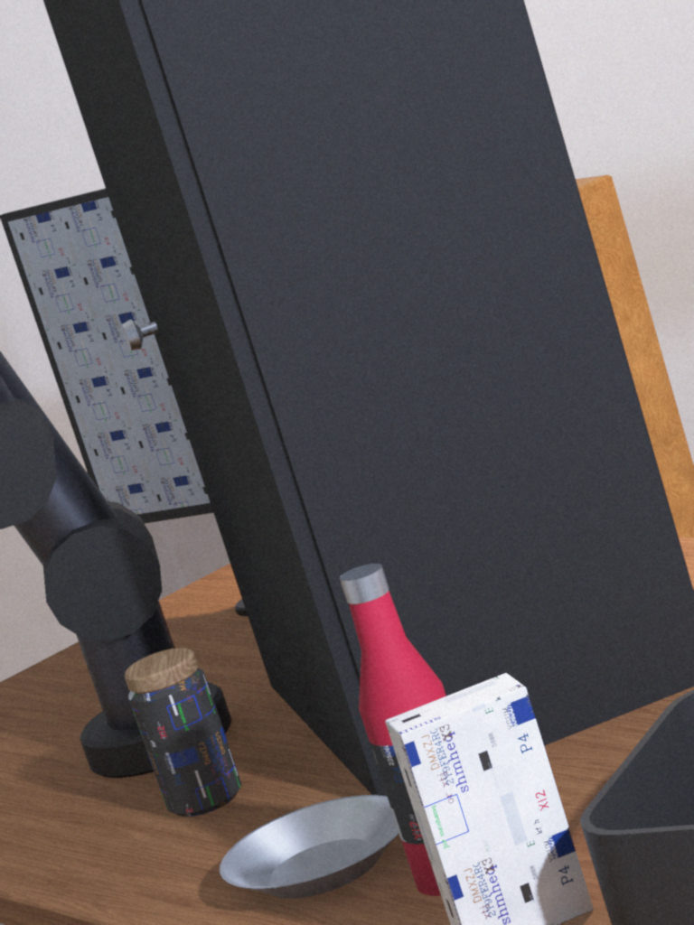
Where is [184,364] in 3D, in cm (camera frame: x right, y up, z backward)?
(-13.6, 8.2, -207.4)

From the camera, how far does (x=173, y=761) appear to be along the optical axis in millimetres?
1992

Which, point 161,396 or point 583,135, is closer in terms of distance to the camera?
point 161,396

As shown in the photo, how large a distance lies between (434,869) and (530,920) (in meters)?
0.071

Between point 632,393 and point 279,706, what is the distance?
500 millimetres

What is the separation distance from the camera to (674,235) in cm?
443.5

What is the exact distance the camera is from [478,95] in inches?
72.03

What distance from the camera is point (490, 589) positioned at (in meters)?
1.891

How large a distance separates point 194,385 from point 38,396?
92.35 inches

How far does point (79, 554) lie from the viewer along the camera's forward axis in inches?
82.87

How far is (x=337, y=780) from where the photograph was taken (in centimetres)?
198.7

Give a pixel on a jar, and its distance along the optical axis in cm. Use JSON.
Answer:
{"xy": [182, 733], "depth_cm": 198.5}

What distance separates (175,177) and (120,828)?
565 mm

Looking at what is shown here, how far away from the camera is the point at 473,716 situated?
157.2 centimetres

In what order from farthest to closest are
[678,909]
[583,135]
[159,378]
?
1. [583,135]
2. [159,378]
3. [678,909]

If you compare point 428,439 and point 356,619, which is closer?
point 356,619

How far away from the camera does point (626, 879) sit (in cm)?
152.1

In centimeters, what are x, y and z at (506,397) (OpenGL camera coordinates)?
(12.0, 4.9, -187.1)
